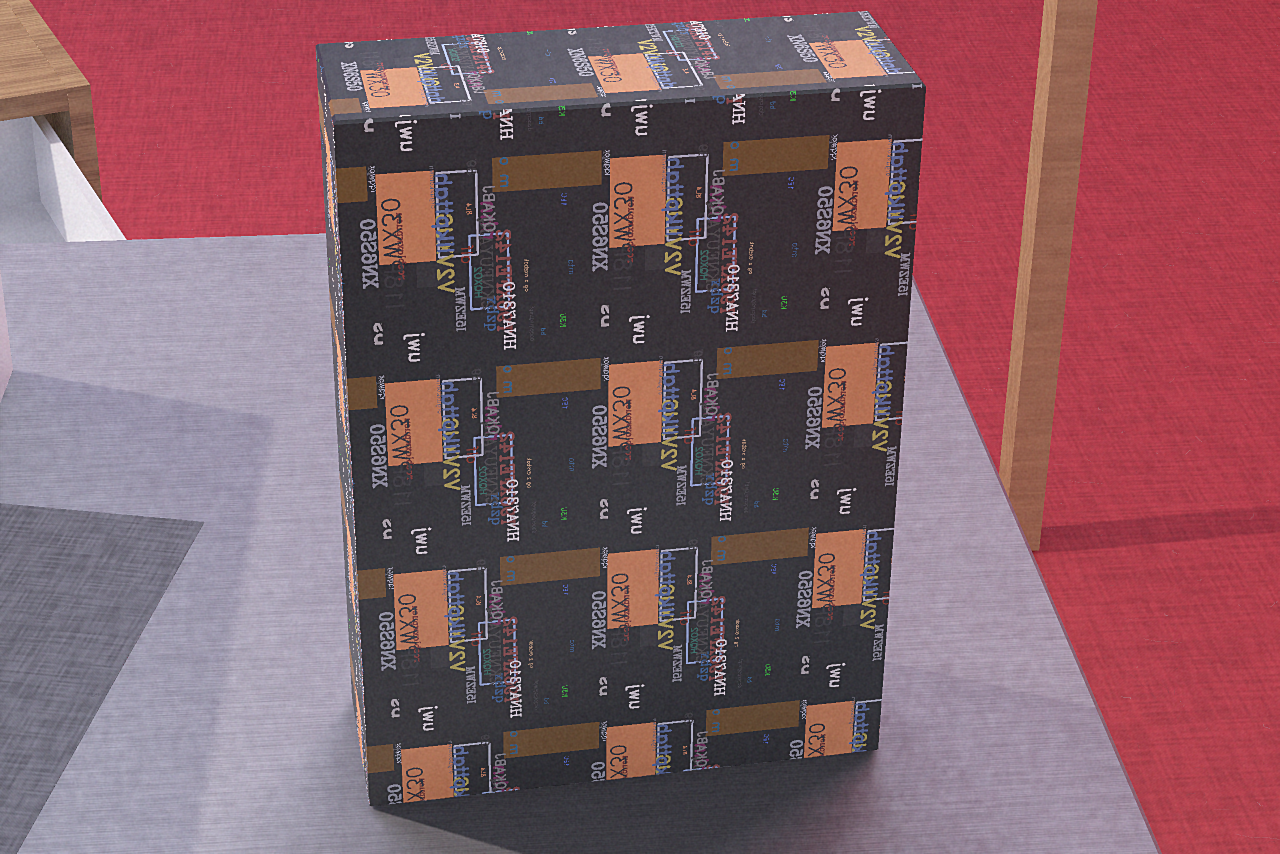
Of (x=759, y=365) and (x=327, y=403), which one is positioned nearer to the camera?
(x=759, y=365)

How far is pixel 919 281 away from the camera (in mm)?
2741

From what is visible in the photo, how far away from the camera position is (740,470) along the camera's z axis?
0.706m

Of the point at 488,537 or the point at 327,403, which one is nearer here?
the point at 488,537

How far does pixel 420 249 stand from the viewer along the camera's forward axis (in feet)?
2.144

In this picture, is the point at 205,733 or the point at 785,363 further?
the point at 205,733

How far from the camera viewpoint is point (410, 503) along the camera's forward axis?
69.1 cm

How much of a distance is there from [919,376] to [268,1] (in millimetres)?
2630

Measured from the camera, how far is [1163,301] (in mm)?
2706

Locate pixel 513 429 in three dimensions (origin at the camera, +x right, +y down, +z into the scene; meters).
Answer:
(-0.034, 0.001, 0.685)

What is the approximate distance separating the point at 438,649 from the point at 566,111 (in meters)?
0.166

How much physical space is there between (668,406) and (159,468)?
0.281 metres

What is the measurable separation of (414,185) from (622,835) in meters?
0.206

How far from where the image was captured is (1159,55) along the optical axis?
3.328 metres

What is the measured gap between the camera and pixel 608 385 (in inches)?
26.94

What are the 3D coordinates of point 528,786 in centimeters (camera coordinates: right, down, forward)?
(-3.3, 10.6, 74.7)

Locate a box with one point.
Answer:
[617,393]

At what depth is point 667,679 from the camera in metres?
0.737
